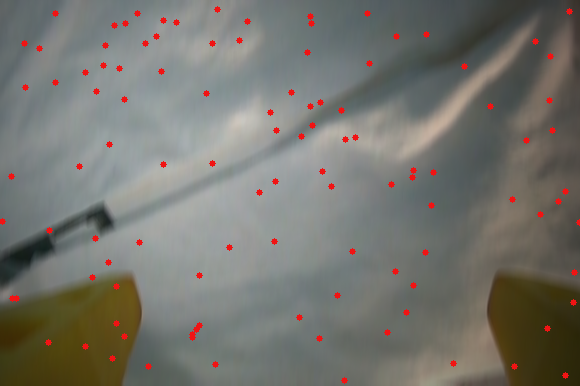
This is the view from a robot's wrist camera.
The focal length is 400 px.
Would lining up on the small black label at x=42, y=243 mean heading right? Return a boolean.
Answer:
false
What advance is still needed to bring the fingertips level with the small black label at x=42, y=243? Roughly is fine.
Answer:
Estimated 97 millimeters.
